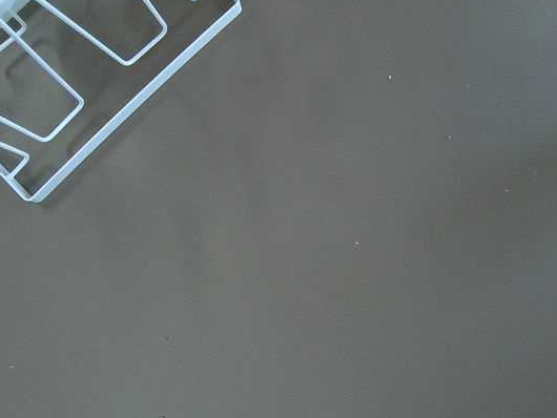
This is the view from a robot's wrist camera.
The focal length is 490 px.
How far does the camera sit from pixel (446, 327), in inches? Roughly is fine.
14 in
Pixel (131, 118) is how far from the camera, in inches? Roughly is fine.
16 in
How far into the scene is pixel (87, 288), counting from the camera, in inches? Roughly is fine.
15 in
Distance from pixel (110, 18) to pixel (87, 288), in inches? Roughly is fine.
9 in
